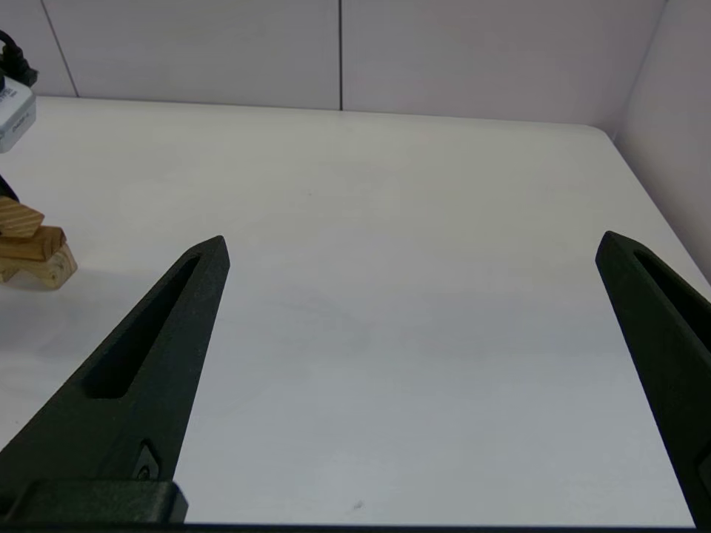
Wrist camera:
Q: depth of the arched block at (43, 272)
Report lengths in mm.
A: About 424 millimetres
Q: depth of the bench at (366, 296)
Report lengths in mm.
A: About 433 millimetres
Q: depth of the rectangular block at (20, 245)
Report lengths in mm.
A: About 412 millimetres
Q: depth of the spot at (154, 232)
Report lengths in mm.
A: About 502 millimetres
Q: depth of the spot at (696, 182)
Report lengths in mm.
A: About 515 millimetres
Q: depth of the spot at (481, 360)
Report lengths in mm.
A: About 380 millimetres
